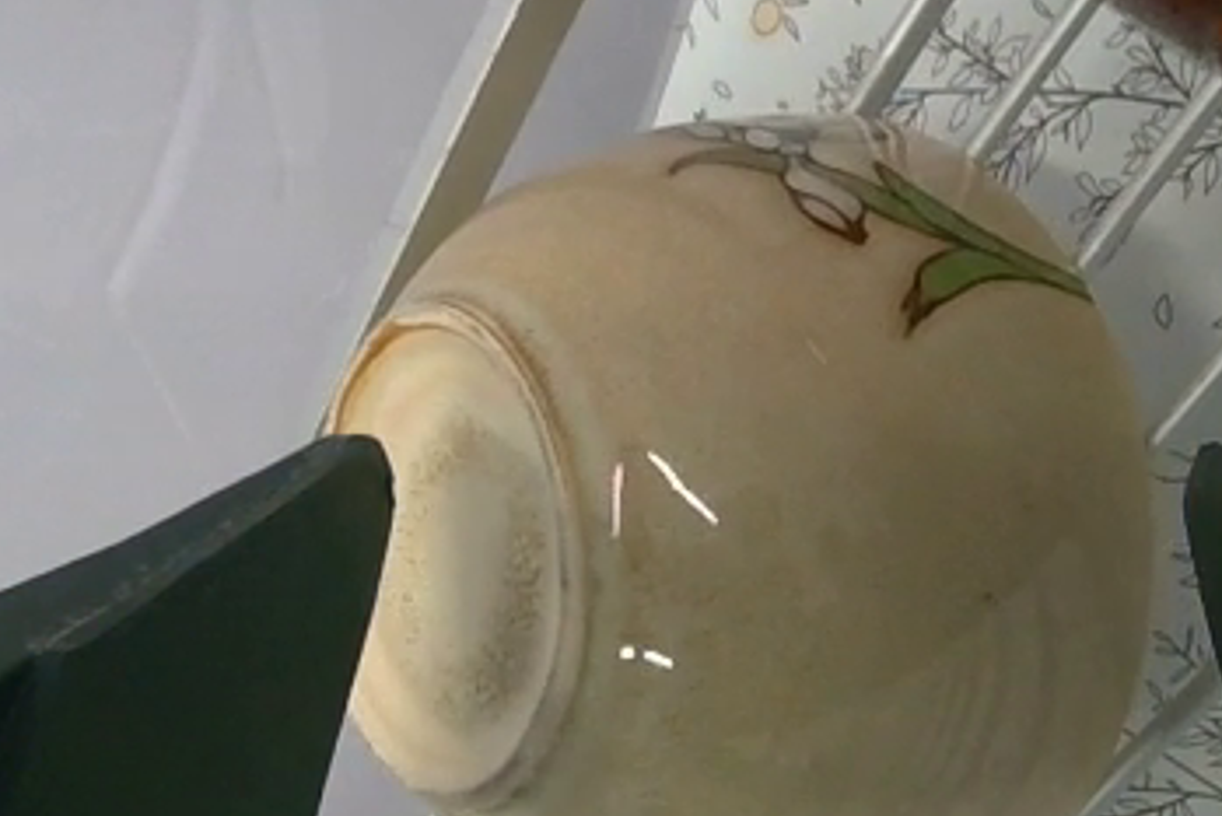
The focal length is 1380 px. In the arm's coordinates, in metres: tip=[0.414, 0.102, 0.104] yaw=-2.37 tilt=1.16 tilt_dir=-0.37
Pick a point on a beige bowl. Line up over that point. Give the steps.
Beige bowl: at (761, 635)
Going straight down, the gripper lands at: (786, 472)
Offset right in the image: about 0.003 m
Offset up in the image: about -0.016 m
Image right, in the arm's axes = (cos(yaw), sin(yaw)) = (cos(-2.37), sin(-2.37)) = (-0.717, -0.697)
Image up, in the arm's axes = (-sin(yaw), cos(yaw)) = (0.697, -0.717)
Move = offset right * image right + offset up * image up = 0.003 * (-0.717, -0.697) + (-0.016) * (0.697, -0.717) = (-0.013, 0.009) m
Target = tip + move = (0.414, 0.102) + (-0.013, 0.009) = (0.401, 0.111) m
Length of the move = sqrt((-0.013)^2 + 0.009^2) = 0.016 m
Lined up already (within 0.02 m)? 0.016 < 0.02, so yes
